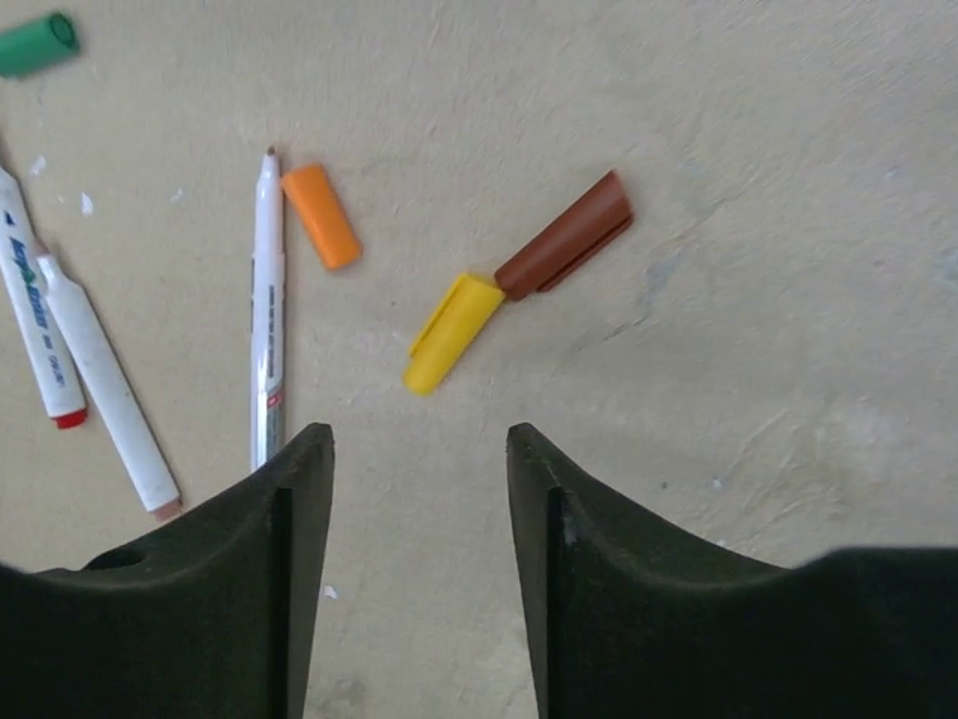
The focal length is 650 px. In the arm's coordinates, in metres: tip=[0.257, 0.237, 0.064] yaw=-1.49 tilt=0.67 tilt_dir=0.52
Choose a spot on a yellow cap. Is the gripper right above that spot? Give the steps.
Yellow cap: at (473, 298)
Spot straight below the gripper: (476, 370)
Gap right in the picture ~ 0.001 m
Gap up in the picture ~ 0.024 m
Picture right, in the arm's axes = (cos(yaw), sin(yaw)) = (cos(-1.49), sin(-1.49)) = (0.081, -0.997)
Picture up, in the arm's axes = (-sin(yaw), cos(yaw)) = (0.997, 0.081)
Move = gap right * picture right + gap up * picture up = 0.001 * (0.081, -0.997) + 0.024 * (0.997, 0.081) = (0.024, 0.001) m
Target = tip + move = (0.257, 0.237) + (0.024, 0.001) = (0.281, 0.238) m
Length of the move = sqrt(0.024**2 + 0.001**2) = 0.024 m
Lined up (within 0.02 m)? 0.024 >= 0.02, so no
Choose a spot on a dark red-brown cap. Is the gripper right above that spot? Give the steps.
Dark red-brown cap: at (598, 216)
Spot straight below the gripper: (476, 370)
Gap right in the picture ~ 0.033 m
Gap up in the picture ~ 0.047 m
Picture right, in the arm's axes = (cos(yaw), sin(yaw)) = (cos(-1.49), sin(-1.49)) = (0.081, -0.997)
Picture up, in the arm's axes = (-sin(yaw), cos(yaw)) = (0.997, 0.081)
Move = gap right * picture right + gap up * picture up = 0.033 * (0.081, -0.997) + 0.047 * (0.997, 0.081) = (0.050, -0.029) m
Target = tip + move = (0.257, 0.237) + (0.050, -0.029) = (0.307, 0.208) m
Length of the move = sqrt(0.050**2 + (-0.029)**2) = 0.058 m
Lined up (within 0.02 m)? 0.058 >= 0.02, so no
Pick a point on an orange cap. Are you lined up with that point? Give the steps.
Orange cap: at (306, 186)
Spot straight below the gripper: (476, 370)
Gap right in the picture ~ -0.049 m
Gap up in the picture ~ 0.054 m
Picture right, in the arm's axes = (cos(yaw), sin(yaw)) = (cos(-1.49), sin(-1.49)) = (0.081, -0.997)
Picture up, in the arm's axes = (-sin(yaw), cos(yaw)) = (0.997, 0.081)
Move = gap right * picture right + gap up * picture up = -0.049 * (0.081, -0.997) + 0.054 * (0.997, 0.081) = (0.050, 0.053) m
Target = tip + move = (0.257, 0.237) + (0.050, 0.053) = (0.307, 0.290) m
Length of the move = sqrt(0.050**2 + 0.053**2) = 0.073 m
Lined up (within 0.02 m)? 0.073 >= 0.02, so no
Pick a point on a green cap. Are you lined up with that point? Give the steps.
Green cap: at (33, 45)
Spot straight below the gripper: (476, 370)
Gap right in the picture ~ -0.141 m
Gap up in the picture ~ 0.097 m
Picture right, in the arm's axes = (cos(yaw), sin(yaw)) = (cos(-1.49), sin(-1.49)) = (0.081, -0.997)
Picture up, in the arm's axes = (-sin(yaw), cos(yaw)) = (0.997, 0.081)
Move = gap right * picture right + gap up * picture up = -0.141 * (0.081, -0.997) + 0.097 * (0.997, 0.081) = (0.085, 0.148) m
Target = tip + move = (0.257, 0.237) + (0.085, 0.148) = (0.342, 0.385) m
Length of the move = sqrt(0.085**2 + 0.148**2) = 0.171 m
Lined up (within 0.02 m)? 0.171 >= 0.02, so no
